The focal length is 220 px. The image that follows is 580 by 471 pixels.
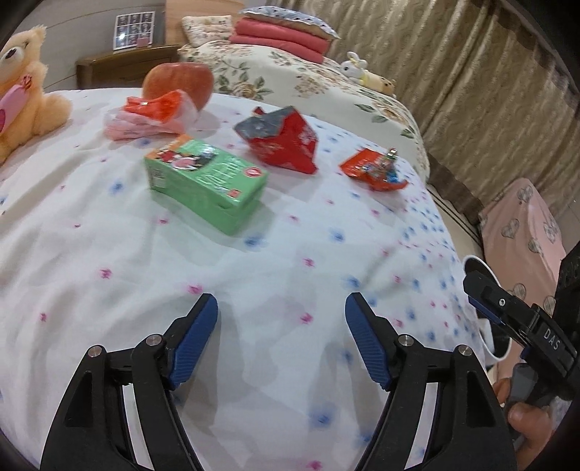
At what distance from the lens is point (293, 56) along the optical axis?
0.89 m

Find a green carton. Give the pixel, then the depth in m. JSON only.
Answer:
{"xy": [206, 180], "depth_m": 0.136}

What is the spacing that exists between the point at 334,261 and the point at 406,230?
118 mm

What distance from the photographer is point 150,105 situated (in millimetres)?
165

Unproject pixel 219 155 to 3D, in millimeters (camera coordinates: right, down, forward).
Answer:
(-45, -62, 157)

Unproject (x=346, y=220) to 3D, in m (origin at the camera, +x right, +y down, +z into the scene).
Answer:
(0.061, -0.017, 0.199)

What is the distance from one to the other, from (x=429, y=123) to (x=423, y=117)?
0.229 ft

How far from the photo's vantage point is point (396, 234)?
0.21m

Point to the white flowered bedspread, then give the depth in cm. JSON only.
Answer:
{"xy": [108, 290], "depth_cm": 10.0}

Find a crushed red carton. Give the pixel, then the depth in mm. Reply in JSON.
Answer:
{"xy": [281, 141], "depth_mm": 183}

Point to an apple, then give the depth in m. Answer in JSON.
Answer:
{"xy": [178, 84], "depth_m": 0.179}

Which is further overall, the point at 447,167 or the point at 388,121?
the point at 447,167

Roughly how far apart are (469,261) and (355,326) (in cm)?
35.1

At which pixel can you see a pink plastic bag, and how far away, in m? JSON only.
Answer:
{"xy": [152, 116], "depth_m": 0.169}

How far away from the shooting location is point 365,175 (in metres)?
0.24

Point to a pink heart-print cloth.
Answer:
(525, 225)

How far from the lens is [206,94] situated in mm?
217

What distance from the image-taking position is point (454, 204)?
1650 mm

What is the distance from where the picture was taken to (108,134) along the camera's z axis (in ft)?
0.56

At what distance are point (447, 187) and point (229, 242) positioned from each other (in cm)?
220.6

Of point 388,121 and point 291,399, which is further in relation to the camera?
point 388,121

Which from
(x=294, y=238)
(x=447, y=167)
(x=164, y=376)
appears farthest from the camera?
(x=447, y=167)

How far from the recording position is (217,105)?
11.30 inches
